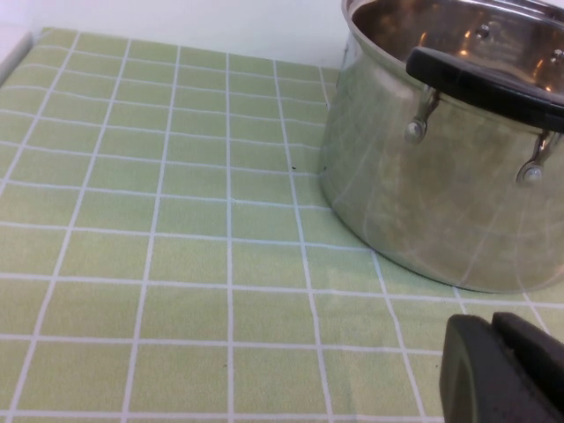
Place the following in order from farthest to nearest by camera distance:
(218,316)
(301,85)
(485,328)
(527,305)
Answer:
(301,85) > (527,305) > (218,316) > (485,328)

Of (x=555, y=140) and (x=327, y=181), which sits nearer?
(x=555, y=140)

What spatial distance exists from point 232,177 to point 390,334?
17.0 cm

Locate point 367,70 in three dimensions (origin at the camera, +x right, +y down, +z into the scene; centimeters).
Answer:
(5.2, -8.6, 31.0)

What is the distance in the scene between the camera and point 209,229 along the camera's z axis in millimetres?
355

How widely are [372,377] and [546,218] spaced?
13.1 cm

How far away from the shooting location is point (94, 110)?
0.444 metres

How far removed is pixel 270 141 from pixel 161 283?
188mm

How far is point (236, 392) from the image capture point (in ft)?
0.872

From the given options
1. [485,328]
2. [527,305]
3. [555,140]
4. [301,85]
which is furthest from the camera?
[301,85]

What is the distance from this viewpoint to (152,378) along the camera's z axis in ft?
0.865

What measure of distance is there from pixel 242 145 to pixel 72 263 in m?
0.180

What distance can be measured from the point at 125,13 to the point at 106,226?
1.037 feet

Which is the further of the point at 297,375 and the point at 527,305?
the point at 527,305

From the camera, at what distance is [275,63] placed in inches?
22.87

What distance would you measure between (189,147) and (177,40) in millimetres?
208

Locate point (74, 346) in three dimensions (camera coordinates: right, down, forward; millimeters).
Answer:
(-103, 64, 270)

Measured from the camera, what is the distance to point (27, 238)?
1.054 feet

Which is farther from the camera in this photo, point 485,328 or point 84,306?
point 84,306

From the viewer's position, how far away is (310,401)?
10.58 inches

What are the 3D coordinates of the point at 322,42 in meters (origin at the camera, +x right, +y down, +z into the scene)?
(0.047, -0.192, 0.581)

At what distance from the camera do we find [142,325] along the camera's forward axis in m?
0.287

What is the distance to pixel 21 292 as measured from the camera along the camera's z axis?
0.952ft
